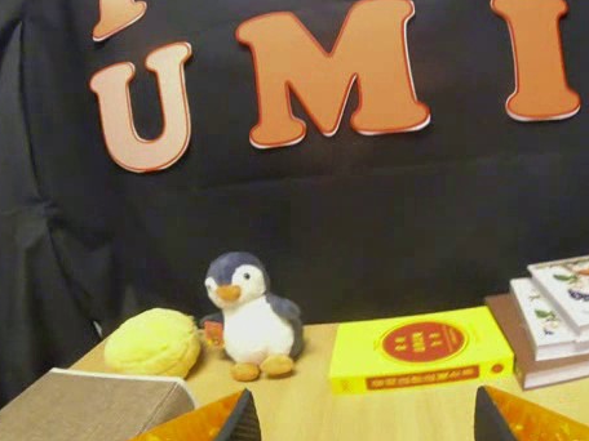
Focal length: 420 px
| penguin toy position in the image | column 252, row 316 |
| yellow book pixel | column 420, row 351 |
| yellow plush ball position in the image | column 153, row 343 |
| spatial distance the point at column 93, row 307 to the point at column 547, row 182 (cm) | 117.9 |
